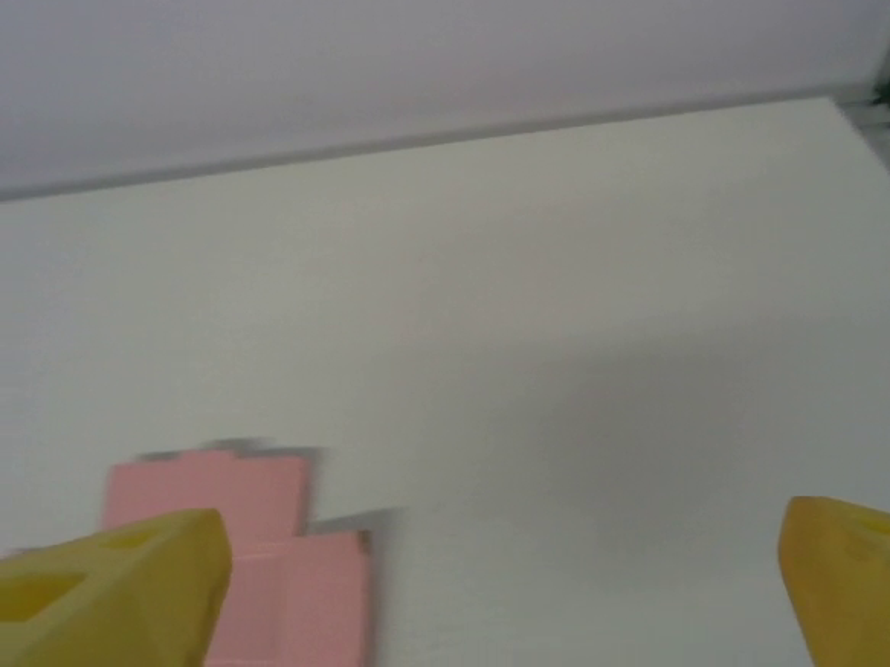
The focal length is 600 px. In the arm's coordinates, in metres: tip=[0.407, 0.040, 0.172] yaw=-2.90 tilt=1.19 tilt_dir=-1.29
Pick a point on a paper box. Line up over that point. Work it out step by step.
Paper box: pixel (260, 554)
Spot straight below the gripper: below the picture
Error right in the picture ≈ -0.115 m
Error up in the picture ≈ 0.050 m
Picture right, in the arm's axes = (cos(yaw), sin(yaw)) = (cos(-2.90), sin(-2.90)) = (-0.971, -0.239)
Picture up, in the arm's axes = (-sin(yaw), cos(yaw)) = (0.239, -0.971)
Move = error right * picture right + error up * picture up = -0.115 * (-0.971, -0.239) + 0.050 * (0.239, -0.971) = (0.124, -0.021) m
Target = tip + move = (0.407, 0.040) + (0.124, -0.021) = (0.531, 0.019) m
Distance to move = sqrt(0.124^2 + (-0.021)^2) = 0.126 m
Already lined up (within 0.02 m)? 0.126 >= 0.02, so no
